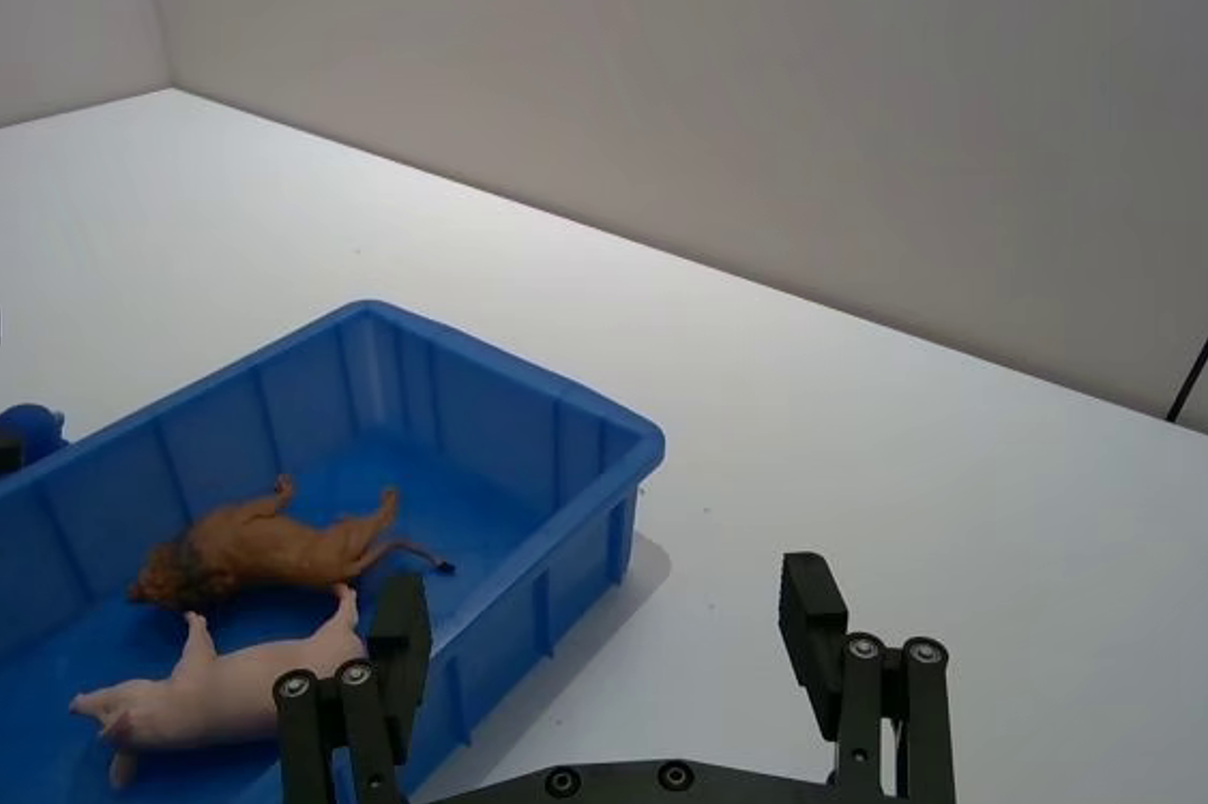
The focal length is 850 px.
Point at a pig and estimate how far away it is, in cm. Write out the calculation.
Position in the image: (213, 702)
Edges: (199, 614), (243, 740)
Span in pixels = √((243 − 199)² + (740 − 614)²) = 133 px
True span ≈ 4.7 cm
Distance = focal length × true span / span in pixels = 850 × 4.7 / 133 = 30.0 cm
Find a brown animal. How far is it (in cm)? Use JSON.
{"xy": [247, 543], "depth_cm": 33.0}
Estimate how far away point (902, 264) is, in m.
0.529
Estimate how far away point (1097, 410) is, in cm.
47.2
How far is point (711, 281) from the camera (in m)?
0.583
